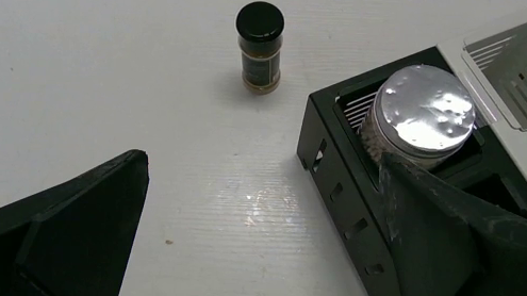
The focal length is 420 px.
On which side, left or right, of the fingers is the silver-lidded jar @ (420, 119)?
right
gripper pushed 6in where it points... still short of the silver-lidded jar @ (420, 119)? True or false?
false
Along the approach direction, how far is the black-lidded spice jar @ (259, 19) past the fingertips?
about 8.0in
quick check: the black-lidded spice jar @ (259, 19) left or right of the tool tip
left
